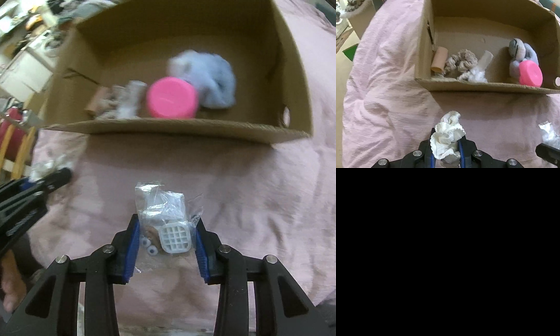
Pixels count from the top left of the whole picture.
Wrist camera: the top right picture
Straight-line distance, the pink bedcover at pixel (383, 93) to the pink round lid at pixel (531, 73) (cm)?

The segment joining the pink bedcover at pixel (383, 93) and the pink round lid at pixel (531, 73) has a length of 24.4cm.

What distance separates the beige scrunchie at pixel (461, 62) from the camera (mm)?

The beige scrunchie at pixel (461, 62) is at a depth of 176mm.

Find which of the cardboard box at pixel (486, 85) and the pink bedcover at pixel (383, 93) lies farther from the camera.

For the cardboard box at pixel (486, 85) versus the pink bedcover at pixel (383, 93), the deeper object is the pink bedcover.

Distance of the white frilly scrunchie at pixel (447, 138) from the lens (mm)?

The distance from the camera to the white frilly scrunchie at pixel (447, 138) is 92mm.

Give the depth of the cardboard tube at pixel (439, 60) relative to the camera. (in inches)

The z-distance from the camera to the cardboard tube at pixel (439, 60) is 7.4in.

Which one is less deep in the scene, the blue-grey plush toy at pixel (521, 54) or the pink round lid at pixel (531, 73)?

For the blue-grey plush toy at pixel (521, 54) versus the pink round lid at pixel (531, 73), closer to the camera is the pink round lid.

